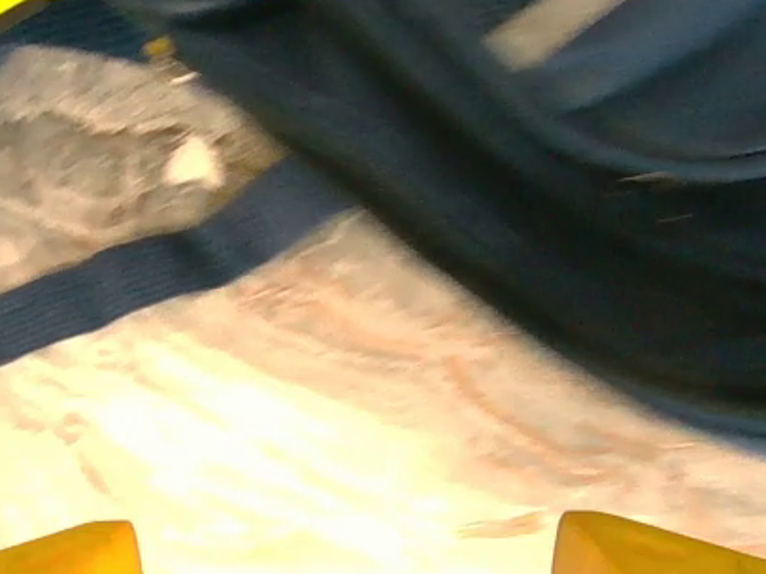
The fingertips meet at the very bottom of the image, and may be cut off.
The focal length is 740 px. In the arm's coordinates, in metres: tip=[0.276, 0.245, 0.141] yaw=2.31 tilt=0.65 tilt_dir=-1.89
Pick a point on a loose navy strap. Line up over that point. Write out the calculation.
Loose navy strap: pixel (149, 274)
Spot straight below the gripper: (497, 440)
Offset right in the image ≈ -0.112 m
Offset up in the image ≈ 0.051 m
Image right, in the arm's axes = (cos(yaw), sin(yaw)) = (cos(2.31), sin(2.31)) = (-0.674, 0.739)
Image up, in the arm's axes = (-sin(yaw), cos(yaw)) = (-0.739, -0.674)
Move = offset right × image right + offset up × image up = -0.112 × (-0.674, 0.739) + 0.051 × (-0.739, -0.674) = (0.038, -0.117) m
New position = tip + move = (0.276, 0.245) + (0.038, -0.117) = (0.314, 0.128) m
Length of the move = √(0.038² + (-0.117)²) = 0.123 m
Lined up before moving (within 0.02 m)? 0.123 ≥ 0.02, so no
